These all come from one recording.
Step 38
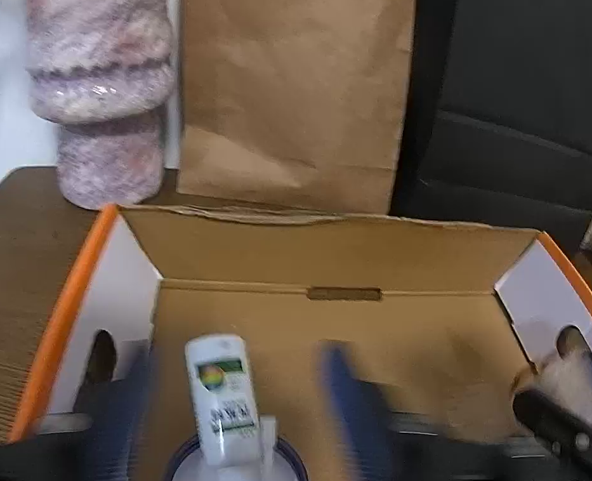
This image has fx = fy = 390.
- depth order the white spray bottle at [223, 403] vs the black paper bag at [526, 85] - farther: black paper bag
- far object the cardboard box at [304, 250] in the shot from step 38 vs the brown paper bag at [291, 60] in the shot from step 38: brown paper bag
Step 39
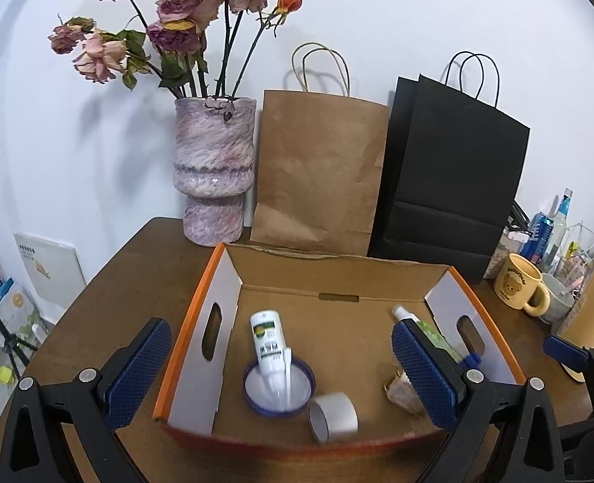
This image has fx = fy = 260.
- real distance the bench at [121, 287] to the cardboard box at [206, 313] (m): 0.17
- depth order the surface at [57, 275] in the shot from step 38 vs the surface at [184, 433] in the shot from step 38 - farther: surface at [57, 275] in the shot from step 38
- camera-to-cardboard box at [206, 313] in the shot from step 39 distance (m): 0.22
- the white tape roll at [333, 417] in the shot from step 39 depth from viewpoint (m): 0.16
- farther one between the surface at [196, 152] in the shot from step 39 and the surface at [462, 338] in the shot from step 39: surface at [196, 152] in the shot from step 39
